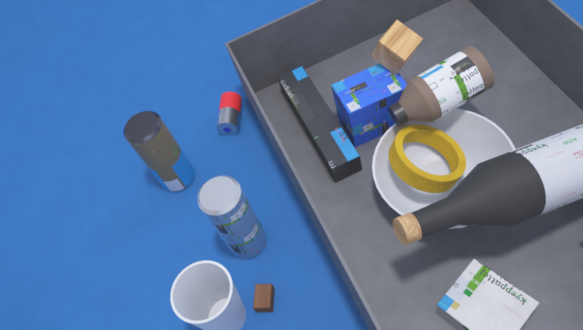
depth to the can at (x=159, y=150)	0.72 m
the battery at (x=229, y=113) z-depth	0.83 m
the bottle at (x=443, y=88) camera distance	0.67 m
